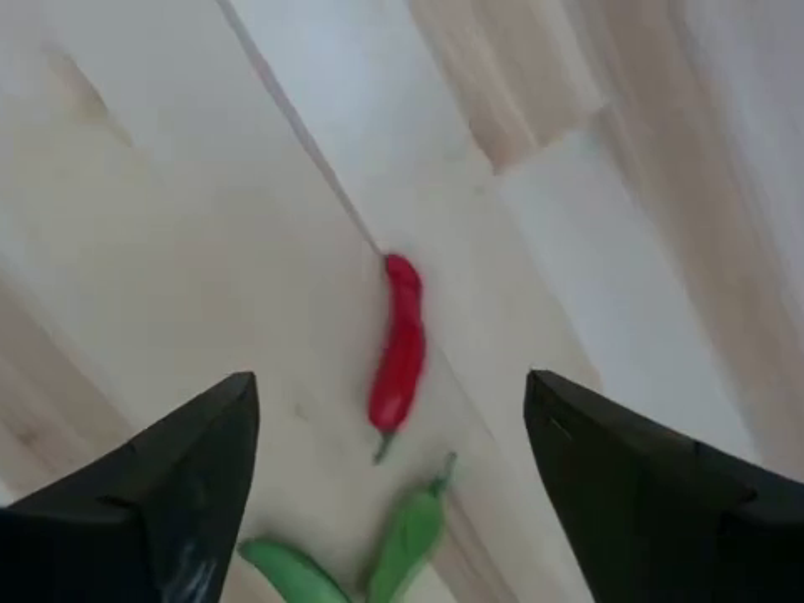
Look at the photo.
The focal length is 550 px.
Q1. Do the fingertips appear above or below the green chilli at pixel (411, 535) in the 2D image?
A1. above

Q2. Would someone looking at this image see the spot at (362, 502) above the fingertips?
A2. no

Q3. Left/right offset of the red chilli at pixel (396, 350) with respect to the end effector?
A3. 0.6cm right

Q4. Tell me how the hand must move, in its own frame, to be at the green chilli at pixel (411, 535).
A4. 1.3cm right, 8.2cm down, 4.9cm forward

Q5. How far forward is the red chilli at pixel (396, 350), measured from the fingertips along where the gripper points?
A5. 5.9cm

